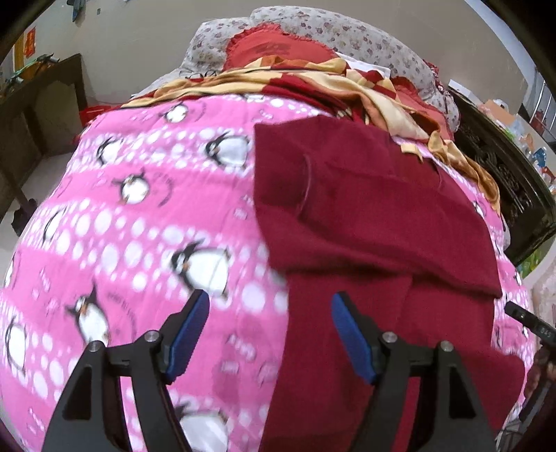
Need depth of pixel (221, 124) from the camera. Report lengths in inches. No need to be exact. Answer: Somewhere near 9 inches.
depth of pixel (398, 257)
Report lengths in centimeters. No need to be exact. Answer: Maybe 17 centimeters.
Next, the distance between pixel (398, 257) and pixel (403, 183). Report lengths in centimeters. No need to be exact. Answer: About 10 centimeters.
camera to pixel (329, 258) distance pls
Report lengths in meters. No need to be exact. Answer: Close to 0.16 meters.
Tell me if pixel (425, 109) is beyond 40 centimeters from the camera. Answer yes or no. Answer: Yes.
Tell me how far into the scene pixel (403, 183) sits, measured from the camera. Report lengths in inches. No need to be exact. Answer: About 8 inches.
